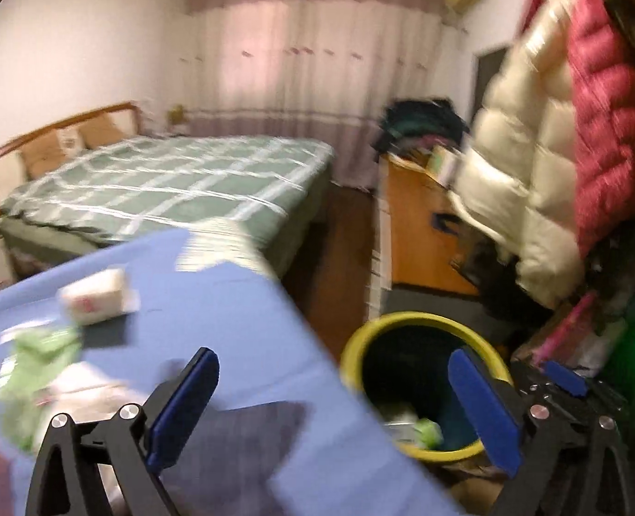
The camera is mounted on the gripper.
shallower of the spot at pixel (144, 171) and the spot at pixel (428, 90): spot at pixel (144, 171)
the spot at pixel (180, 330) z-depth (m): 0.29
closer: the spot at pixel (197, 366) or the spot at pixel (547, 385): spot at pixel (197, 366)
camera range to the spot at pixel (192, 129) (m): 2.99
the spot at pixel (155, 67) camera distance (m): 2.37
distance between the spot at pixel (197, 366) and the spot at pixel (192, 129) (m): 3.63
